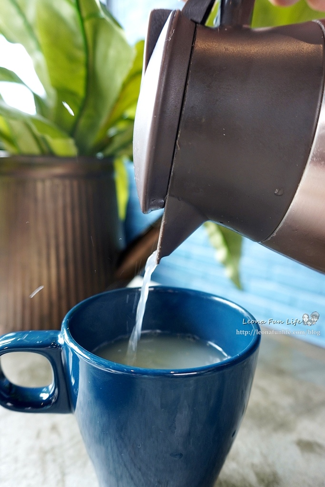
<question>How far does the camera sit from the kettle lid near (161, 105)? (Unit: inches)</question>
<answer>9.6 inches, roughly.</answer>
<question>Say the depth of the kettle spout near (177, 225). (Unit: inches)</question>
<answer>It's roughly 10.6 inches from the lens.</answer>
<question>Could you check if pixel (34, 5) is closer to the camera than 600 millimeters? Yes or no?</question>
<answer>Yes.</answer>
